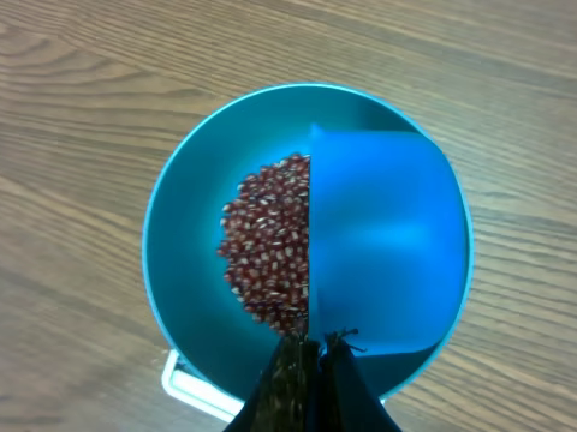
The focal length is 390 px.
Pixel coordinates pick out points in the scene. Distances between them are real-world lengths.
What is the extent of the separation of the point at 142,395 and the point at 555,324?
1.027 feet

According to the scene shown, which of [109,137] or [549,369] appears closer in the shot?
[549,369]

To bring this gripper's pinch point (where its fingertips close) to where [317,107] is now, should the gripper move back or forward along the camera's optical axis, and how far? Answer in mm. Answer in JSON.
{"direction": "forward", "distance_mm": 119}

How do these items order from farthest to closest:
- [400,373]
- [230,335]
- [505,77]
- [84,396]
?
[84,396] > [505,77] > [230,335] > [400,373]

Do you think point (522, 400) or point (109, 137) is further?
point (109, 137)

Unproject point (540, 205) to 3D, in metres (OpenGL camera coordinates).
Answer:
(0.184, 0.007, -0.267)

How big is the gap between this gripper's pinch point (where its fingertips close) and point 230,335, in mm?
150

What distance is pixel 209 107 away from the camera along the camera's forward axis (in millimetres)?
318

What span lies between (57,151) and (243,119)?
206mm

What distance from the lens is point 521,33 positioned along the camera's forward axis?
27.8cm

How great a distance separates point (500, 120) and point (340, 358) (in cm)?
26.8

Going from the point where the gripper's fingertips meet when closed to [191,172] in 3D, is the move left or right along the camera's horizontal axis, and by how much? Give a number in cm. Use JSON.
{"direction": "left", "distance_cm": 6.2}

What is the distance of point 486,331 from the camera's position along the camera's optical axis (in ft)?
0.882

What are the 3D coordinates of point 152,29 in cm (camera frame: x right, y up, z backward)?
(-11.2, 15.5, -33.2)

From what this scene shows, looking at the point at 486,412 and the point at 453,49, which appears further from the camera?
the point at 453,49

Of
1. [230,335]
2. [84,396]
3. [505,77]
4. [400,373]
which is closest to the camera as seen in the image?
[400,373]

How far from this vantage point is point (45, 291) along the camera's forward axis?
0.332 meters

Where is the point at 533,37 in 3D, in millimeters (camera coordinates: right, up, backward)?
(185, 135, -276)

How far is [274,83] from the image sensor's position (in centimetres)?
31.0

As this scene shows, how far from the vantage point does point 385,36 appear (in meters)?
0.296

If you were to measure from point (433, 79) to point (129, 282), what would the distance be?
28.5 cm

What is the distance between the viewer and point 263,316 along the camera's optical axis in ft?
0.816

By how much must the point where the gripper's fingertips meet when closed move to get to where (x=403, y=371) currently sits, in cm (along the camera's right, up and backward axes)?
(4.8, -4.1, -9.1)

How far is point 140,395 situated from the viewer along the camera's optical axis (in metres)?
0.312

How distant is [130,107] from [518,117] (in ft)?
1.001

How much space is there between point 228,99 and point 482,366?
27.9 cm

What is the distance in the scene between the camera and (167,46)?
328 millimetres
